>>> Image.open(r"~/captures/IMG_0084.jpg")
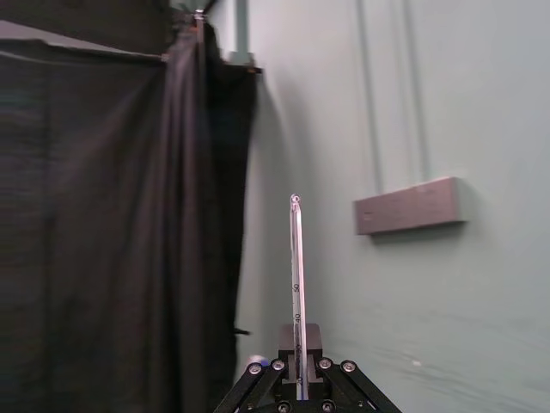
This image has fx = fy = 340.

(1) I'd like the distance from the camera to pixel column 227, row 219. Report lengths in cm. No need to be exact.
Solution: 122
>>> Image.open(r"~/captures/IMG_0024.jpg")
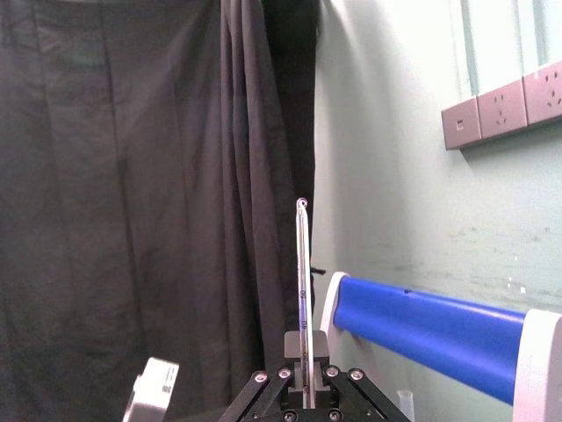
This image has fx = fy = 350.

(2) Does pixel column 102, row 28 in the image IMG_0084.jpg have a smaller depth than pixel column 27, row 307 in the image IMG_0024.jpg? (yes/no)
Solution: no
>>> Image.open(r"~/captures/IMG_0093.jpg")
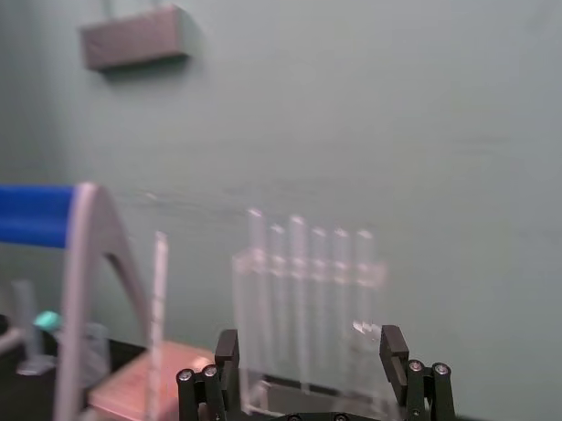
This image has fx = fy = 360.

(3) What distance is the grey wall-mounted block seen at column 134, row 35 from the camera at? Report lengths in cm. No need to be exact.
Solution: 74
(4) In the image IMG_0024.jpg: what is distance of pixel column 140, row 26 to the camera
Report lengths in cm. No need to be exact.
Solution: 111
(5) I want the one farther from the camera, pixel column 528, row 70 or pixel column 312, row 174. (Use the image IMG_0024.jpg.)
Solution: pixel column 312, row 174
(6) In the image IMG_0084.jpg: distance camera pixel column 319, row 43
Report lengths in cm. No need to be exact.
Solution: 105
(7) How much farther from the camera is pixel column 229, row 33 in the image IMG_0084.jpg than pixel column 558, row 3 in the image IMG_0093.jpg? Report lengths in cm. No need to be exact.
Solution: 104
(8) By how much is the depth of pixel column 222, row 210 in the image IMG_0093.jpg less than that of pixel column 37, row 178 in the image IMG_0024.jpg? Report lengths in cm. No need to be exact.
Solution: 25
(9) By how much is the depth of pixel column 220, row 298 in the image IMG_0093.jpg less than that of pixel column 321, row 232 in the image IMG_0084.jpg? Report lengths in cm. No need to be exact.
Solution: 19
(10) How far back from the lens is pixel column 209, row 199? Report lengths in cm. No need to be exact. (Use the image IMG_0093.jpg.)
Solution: 79
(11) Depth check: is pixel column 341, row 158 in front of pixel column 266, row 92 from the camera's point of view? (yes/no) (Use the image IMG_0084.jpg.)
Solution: yes
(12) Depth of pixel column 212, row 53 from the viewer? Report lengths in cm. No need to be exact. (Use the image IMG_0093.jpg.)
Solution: 72
